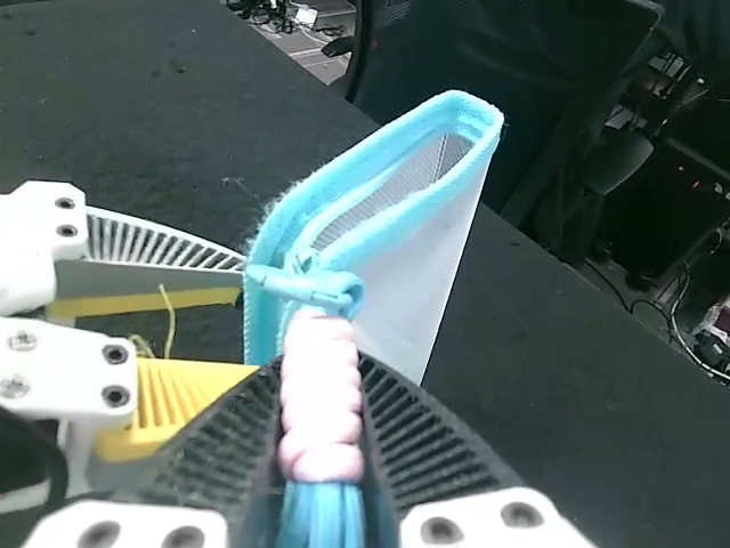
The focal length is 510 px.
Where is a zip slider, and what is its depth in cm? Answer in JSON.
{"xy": [335, 291], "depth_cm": 13.2}
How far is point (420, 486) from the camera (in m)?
0.089
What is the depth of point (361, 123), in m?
0.508
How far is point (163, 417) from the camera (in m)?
0.129
